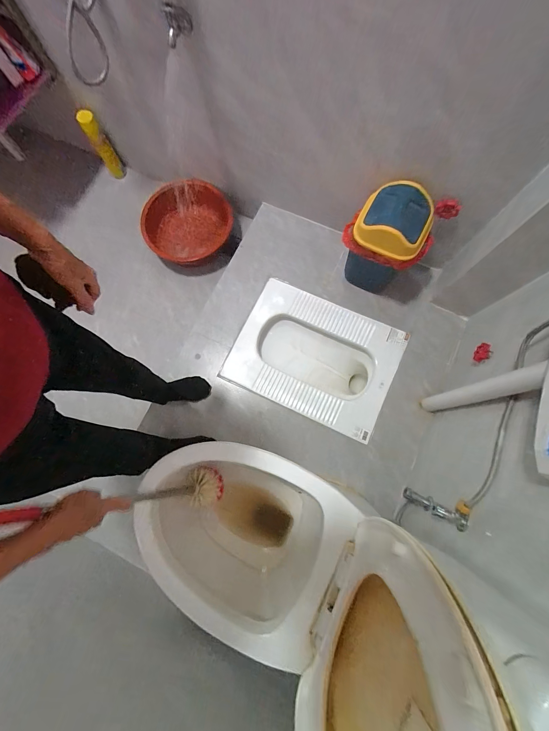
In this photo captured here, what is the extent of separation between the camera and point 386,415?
105.4 centimetres

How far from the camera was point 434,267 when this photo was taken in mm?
1157

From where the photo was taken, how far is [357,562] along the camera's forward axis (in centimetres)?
55.5

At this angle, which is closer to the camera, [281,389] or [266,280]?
[281,389]

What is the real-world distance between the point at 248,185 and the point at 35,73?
76.0 cm

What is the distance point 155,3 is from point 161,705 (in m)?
1.57

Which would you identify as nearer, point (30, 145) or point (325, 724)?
point (325, 724)

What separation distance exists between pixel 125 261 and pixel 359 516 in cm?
131.1

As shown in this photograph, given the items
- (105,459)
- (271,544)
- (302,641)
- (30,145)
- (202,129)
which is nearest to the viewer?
(302,641)

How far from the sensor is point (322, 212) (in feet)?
4.07

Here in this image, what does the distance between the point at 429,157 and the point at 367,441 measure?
0.92 metres

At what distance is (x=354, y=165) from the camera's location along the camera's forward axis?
39.17 inches

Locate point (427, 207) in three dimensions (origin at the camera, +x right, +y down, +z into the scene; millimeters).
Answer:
(446, -460, 861)

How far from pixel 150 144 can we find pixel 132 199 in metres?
0.33

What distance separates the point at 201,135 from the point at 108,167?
580 mm

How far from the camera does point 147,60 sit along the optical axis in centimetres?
88.1

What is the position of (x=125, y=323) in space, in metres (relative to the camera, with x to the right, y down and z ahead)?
(-0.607, -0.172, 1.206)

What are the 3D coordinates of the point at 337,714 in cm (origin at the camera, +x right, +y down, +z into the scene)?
(9.3, 51.3, 43.5)

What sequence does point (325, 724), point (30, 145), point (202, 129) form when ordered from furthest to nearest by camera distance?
point (30, 145), point (202, 129), point (325, 724)

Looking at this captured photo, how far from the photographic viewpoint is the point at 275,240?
3.933 ft

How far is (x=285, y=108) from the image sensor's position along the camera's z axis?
88.5cm

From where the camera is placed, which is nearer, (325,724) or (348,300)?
(325,724)

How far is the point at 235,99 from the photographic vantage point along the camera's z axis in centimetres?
90.4
